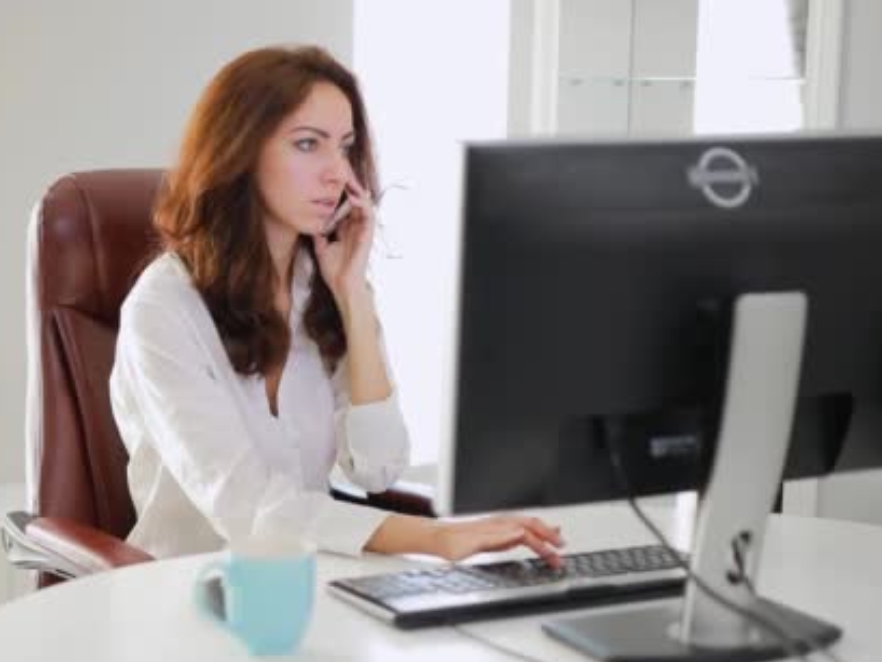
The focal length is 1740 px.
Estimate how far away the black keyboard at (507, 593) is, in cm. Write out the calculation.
Endpoints: (354, 606), (676, 563)
True span: about 31.9 cm
Span in the image = sqrt((676 - 354)^2 + (606 - 563)^2) = 325 px
Distance = focal length * true span / span in the image = 1740 * 31.9 / 325 = 170.8 cm
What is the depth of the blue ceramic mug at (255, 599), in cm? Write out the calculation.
Endpoints: (196, 599), (315, 599)
True span: about 10.4 cm
Span in the image = 315 - 196 = 119 px
Distance = focal length * true span / span in the image = 1740 * 10.4 / 119 = 152.1 cm
